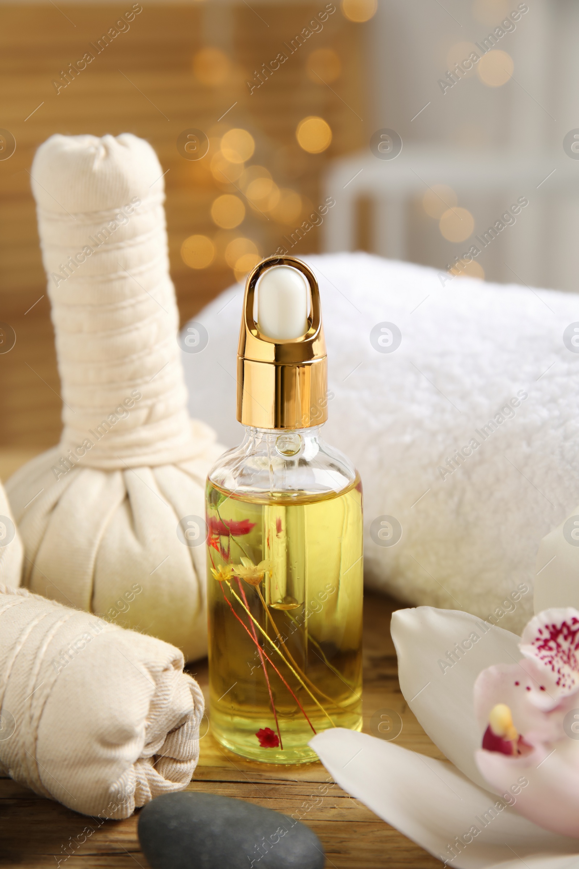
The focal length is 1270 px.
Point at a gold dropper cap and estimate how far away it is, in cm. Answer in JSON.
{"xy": [280, 364], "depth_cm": 26.2}
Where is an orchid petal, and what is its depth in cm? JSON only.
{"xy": [445, 678], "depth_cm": 25.7}
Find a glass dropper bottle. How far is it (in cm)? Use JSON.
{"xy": [282, 538], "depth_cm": 27.4}
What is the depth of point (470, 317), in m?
0.347
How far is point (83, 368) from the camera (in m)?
0.303
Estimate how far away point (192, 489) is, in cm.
31.0
